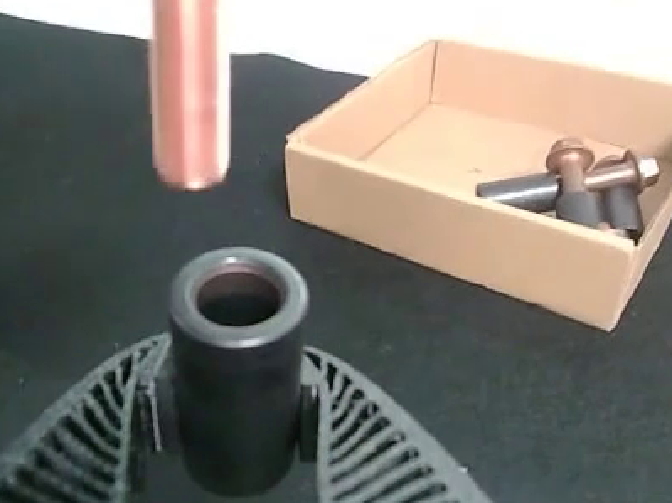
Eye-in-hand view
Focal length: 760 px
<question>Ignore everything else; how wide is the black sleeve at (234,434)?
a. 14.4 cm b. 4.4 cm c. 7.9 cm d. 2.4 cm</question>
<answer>d</answer>
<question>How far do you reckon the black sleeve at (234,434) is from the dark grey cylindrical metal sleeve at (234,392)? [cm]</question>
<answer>1.0 cm</answer>
